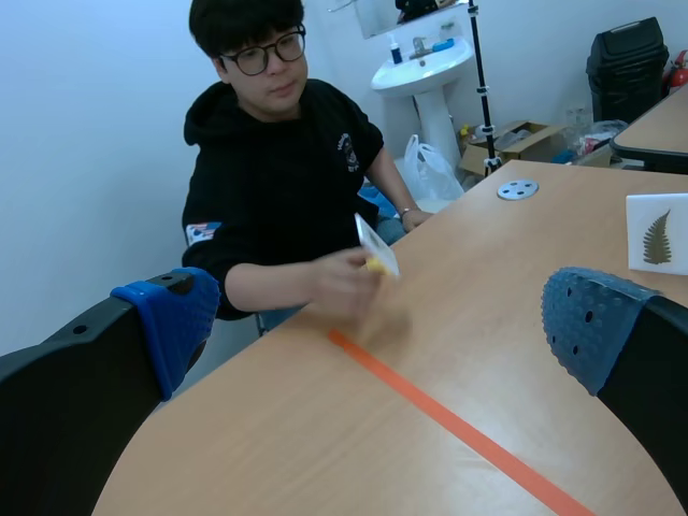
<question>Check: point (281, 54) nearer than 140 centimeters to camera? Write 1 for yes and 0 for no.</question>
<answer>1</answer>
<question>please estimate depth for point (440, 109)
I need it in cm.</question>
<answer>Depth: 226.8 centimeters.</answer>
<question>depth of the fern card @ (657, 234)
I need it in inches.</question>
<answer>That's 19.8 inches.</answer>
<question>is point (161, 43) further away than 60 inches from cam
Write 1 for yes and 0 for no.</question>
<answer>0</answer>
